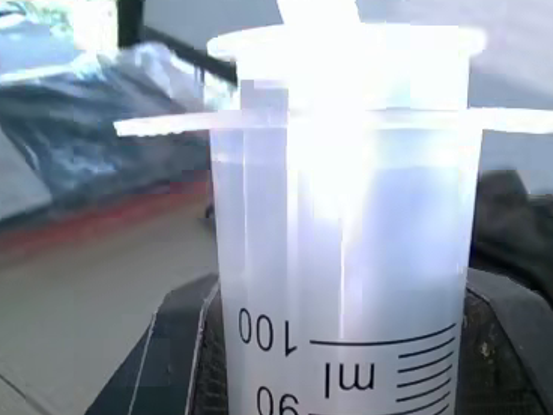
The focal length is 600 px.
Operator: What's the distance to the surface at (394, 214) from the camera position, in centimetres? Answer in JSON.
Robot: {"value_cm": 6.9}
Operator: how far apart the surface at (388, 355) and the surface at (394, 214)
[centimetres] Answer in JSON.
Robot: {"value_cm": 1.7}
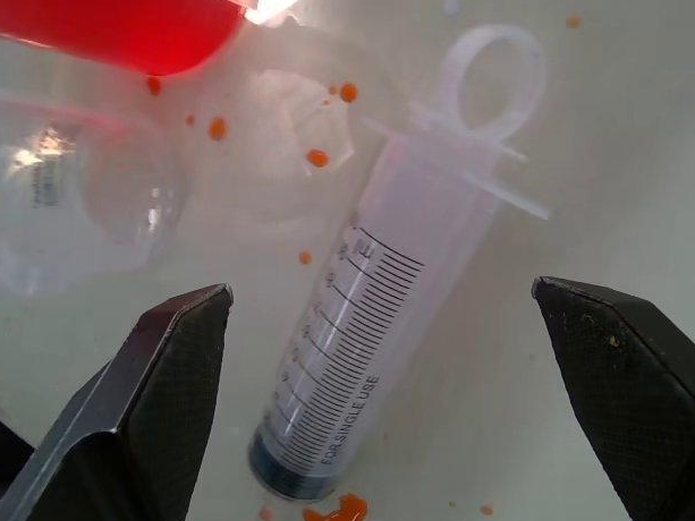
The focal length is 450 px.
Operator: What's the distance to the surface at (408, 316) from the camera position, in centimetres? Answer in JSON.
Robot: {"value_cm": 13.3}
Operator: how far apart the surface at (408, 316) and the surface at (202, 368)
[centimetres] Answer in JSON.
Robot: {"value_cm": 6.8}
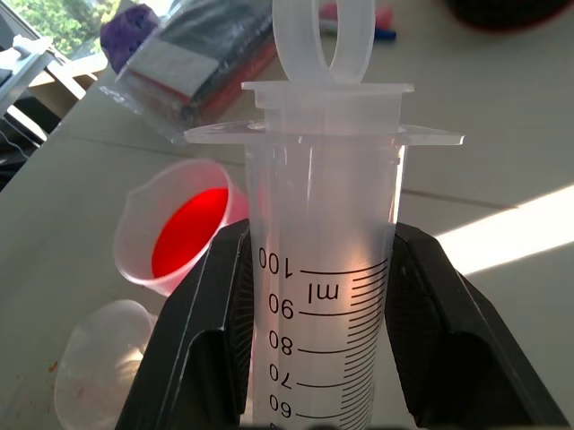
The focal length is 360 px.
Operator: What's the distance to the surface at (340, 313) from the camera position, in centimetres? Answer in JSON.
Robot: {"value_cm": 7.6}
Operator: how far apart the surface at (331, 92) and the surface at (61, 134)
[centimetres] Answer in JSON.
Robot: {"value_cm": 72.3}
